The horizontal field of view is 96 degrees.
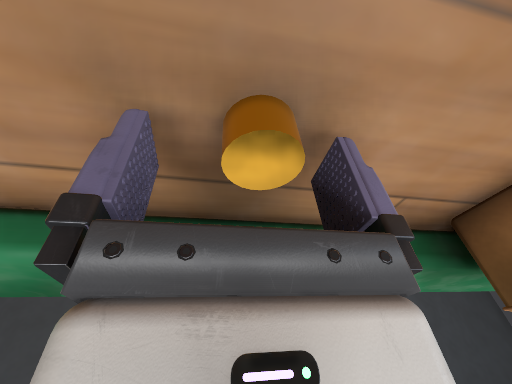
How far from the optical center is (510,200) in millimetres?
199

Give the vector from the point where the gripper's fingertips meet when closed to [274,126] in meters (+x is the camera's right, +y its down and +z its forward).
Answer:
(0.015, -0.008, -0.023)

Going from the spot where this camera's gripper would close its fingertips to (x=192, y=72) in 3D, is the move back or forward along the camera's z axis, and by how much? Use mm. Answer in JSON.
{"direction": "back", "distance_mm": 19}

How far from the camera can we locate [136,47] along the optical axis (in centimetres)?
10.1

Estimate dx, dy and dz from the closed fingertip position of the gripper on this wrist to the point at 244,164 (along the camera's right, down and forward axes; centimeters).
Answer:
(0.1, 0.8, -0.9)

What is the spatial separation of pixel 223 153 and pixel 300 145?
0.125 feet

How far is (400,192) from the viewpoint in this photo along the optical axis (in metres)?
0.20

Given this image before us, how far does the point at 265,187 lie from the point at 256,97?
0.05m

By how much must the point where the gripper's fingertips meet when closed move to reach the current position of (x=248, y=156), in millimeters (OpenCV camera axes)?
(3, 5, -14)

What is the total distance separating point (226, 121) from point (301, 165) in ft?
0.15

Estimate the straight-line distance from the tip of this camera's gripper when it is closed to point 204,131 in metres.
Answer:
0.03

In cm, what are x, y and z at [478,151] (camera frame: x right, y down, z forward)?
(16.2, -3.0, 16.7)

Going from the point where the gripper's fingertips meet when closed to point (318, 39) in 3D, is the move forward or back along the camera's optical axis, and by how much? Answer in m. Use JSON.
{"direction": "back", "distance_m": 0.026}

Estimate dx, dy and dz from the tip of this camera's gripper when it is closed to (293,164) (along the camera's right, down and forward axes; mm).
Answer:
(27, 8, -7)

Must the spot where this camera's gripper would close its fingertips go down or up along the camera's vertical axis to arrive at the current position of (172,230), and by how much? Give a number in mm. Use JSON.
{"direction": "down", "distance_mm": 33}

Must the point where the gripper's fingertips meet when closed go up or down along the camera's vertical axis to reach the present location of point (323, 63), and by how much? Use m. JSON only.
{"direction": "up", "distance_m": 0.040}

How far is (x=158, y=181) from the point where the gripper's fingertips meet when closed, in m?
0.08

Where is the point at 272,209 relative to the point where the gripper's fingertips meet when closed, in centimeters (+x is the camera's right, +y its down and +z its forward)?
(2.2, 3.9, 8.1)

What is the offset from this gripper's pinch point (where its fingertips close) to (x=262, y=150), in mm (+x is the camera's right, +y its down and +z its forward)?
(10, 2, -16)

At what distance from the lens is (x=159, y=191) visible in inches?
7.07
